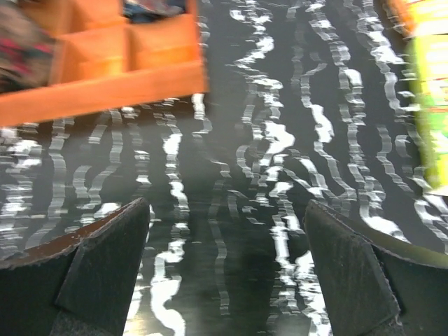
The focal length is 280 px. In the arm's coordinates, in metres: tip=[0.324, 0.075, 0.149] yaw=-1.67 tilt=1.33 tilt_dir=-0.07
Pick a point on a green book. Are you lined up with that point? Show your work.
Green book: pixel (431, 84)
Going straight down, the gripper lands at: (241, 251)
Offset right in the picture ≈ 0.223 m
Offset up in the picture ≈ 0.174 m
Picture right, in the arm's axes = (cos(yaw), sin(yaw)) = (cos(-1.67), sin(-1.67)) = (-0.099, -0.995)
Picture up, in the arm's axes = (-sin(yaw), cos(yaw)) = (0.995, -0.099)
Move = offset right * picture right + offset up * picture up = 0.223 * (-0.099, -0.995) + 0.174 * (0.995, -0.099) = (0.151, -0.239) m
New position = tip + move = (0.324, 0.075) + (0.151, -0.239) = (0.475, -0.164) m
Distance to move = sqrt(0.151^2 + (-0.239)^2) = 0.283 m
Lined up (within 0.02 m)? 0.283 >= 0.02, so no
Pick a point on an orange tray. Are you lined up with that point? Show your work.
Orange tray: pixel (105, 98)
Going straight down, the gripper lands at: (241, 251)
Offset right in the picture ≈ -0.160 m
Offset up in the picture ≈ 0.182 m
Picture right, in the arm's axes = (cos(yaw), sin(yaw)) = (cos(-1.67), sin(-1.67)) = (-0.099, -0.995)
Picture up, in the arm's axes = (-sin(yaw), cos(yaw)) = (0.995, -0.099)
Move = offset right * picture right + offset up * picture up = -0.160 * (-0.099, -0.995) + 0.182 * (0.995, -0.099) = (0.197, 0.141) m
New position = tip + move = (0.324, 0.075) + (0.197, 0.141) = (0.521, 0.216) m
Distance to move = sqrt(0.197^2 + 0.141^2) = 0.242 m
Lined up (within 0.02 m)? 0.242 >= 0.02, so no
